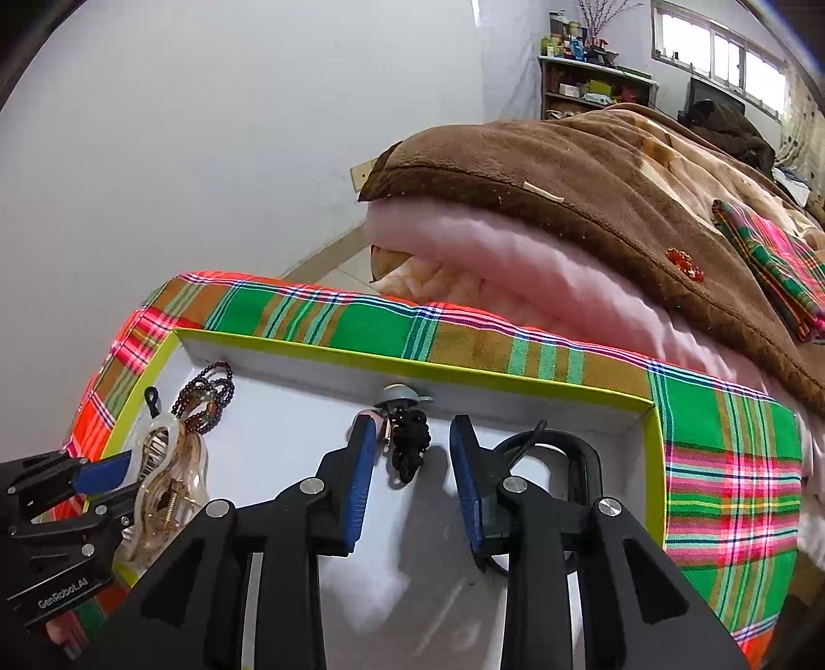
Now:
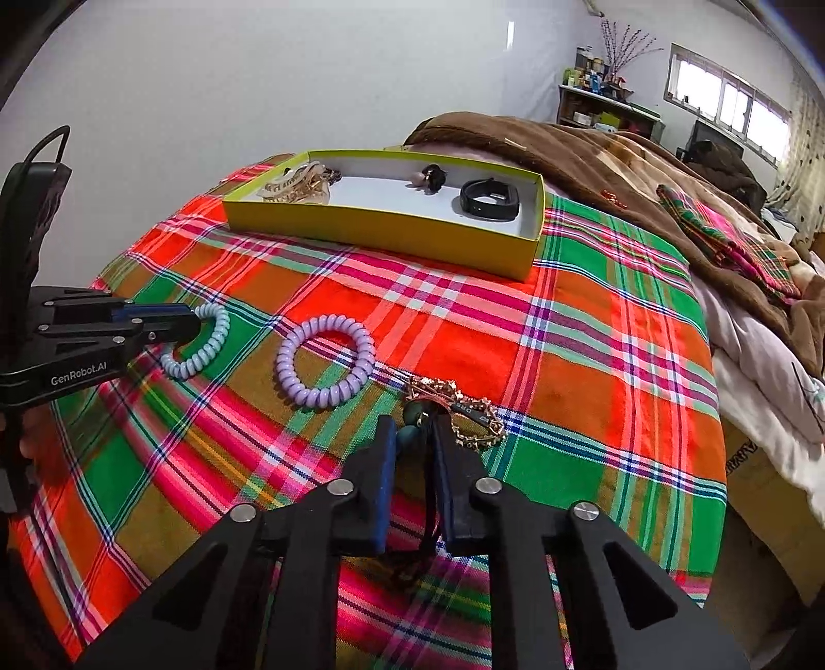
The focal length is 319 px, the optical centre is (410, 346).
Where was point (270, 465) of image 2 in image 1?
out of view
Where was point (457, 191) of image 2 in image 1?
hidden
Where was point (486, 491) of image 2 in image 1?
on the gripper
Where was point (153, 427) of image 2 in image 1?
out of view
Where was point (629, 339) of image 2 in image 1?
out of view
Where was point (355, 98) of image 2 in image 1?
[301, 118]
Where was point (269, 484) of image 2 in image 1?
out of view
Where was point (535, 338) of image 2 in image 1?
out of view
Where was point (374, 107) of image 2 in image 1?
[328, 123]
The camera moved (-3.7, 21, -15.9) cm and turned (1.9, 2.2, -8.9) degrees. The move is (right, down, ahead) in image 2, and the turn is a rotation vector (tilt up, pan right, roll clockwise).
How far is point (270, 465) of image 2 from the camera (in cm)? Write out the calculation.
Same point in image 1: out of view, so can't triangulate
Estimated depth ≈ 12.2 cm
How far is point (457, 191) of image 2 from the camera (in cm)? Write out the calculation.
Same point in image 1: hidden, so can't triangulate
Estimated depth ≈ 29.2 cm
